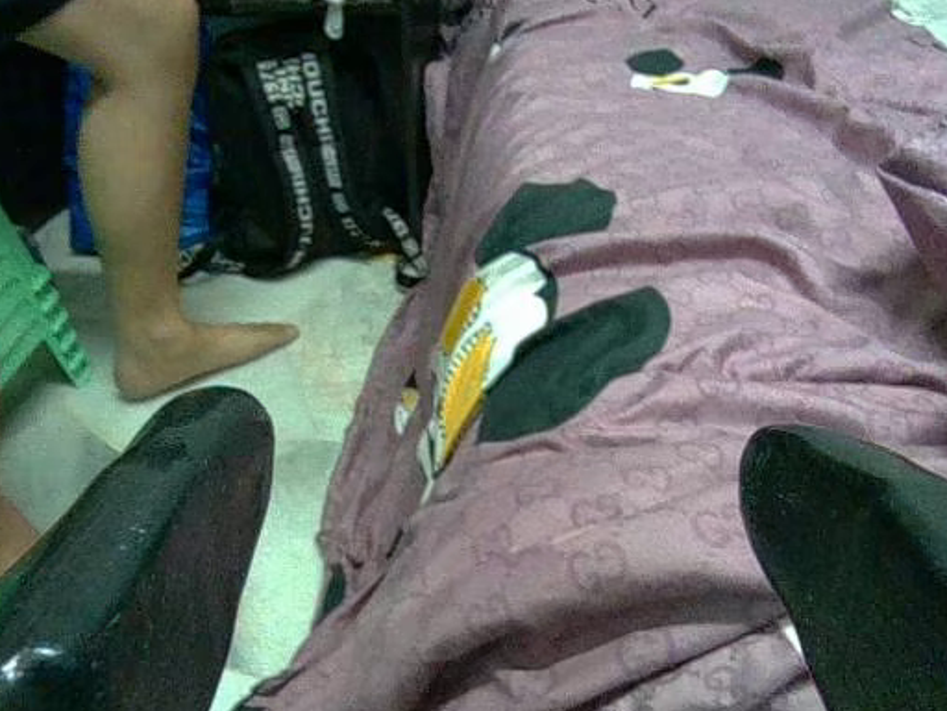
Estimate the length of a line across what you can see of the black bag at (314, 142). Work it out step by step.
Actual span: about 34.6 cm
Edge pixels: (310, 17), (318, 258)
Span in the image = sqrt((318 - 310)^2 + (258 - 17)^2) = 241 px
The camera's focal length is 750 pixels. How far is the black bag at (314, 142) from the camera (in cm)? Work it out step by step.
Depth = focal length * actual span / span in the image = 750 * 34.6 / 241 = 107.7 cm
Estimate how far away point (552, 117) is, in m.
0.585
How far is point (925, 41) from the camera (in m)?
0.719
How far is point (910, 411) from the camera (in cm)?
26.0
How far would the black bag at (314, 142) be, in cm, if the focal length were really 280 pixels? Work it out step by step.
Depth = focal length * actual span / span in the image = 280 * 34.6 / 241 = 40.2 cm
